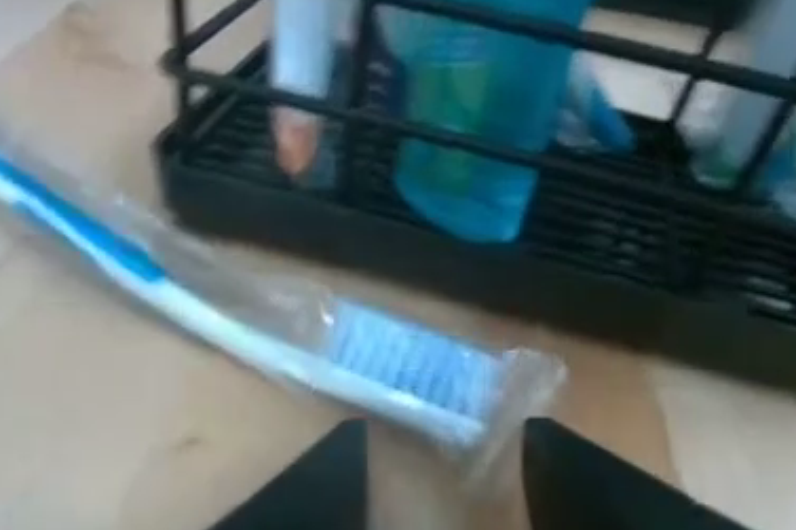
From the hand's current position, the wrapped blue-and-white toothbrush at pixel [163, 279] is to the left.
According to the wrist camera, the wrapped blue-and-white toothbrush at pixel [163, 279] sits relative to the claw's center line at 0.020 m up.
